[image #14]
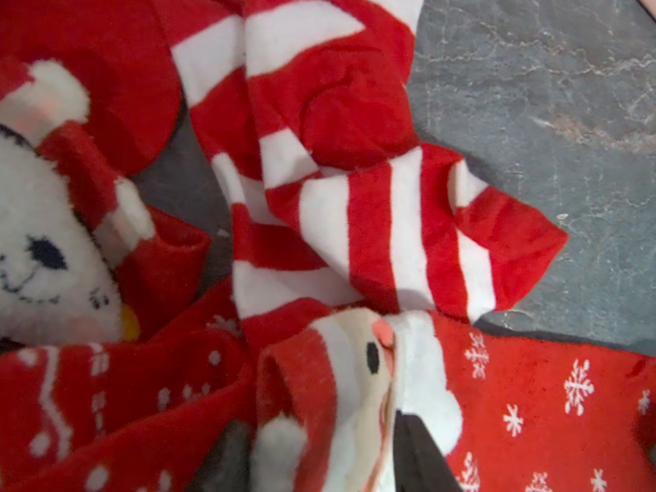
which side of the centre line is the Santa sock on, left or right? right
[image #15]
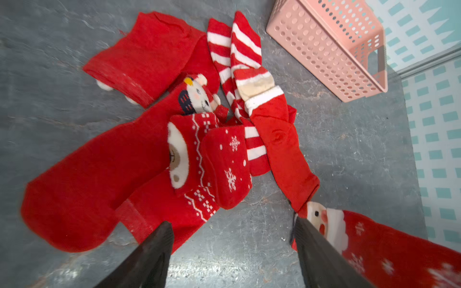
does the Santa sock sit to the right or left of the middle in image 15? left
